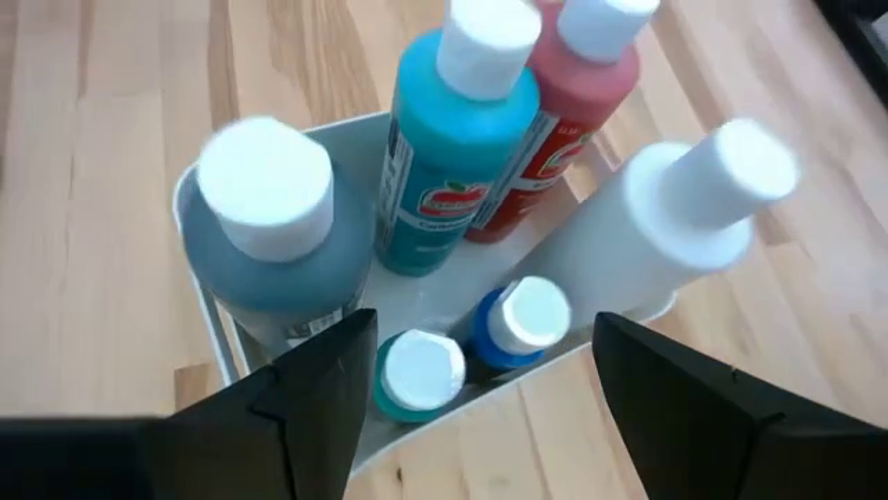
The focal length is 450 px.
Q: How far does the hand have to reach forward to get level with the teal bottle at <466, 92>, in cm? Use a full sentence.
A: Counting only the direction the gripper points, the teal bottle at <466, 92> is ahead of the jaw tips by 5.9 cm.
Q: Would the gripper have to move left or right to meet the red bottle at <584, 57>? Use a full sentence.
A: To grasp the red bottle at <584, 57>, the jaws have to slide right.
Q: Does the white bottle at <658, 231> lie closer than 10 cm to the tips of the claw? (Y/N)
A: Y
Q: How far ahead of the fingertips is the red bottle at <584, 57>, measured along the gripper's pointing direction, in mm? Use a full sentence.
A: Looking down the gripper's axis, the fingertips are behind the red bottle at <584, 57> by 85 mm.
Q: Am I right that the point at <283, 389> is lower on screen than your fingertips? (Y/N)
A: Y.
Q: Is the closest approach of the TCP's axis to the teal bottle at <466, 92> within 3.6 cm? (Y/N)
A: N
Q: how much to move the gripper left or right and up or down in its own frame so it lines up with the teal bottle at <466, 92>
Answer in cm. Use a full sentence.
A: It's 0.3 cm to the left and 5.3 cm up in the gripper's frame.
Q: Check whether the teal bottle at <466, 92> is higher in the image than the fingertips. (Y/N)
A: Y.
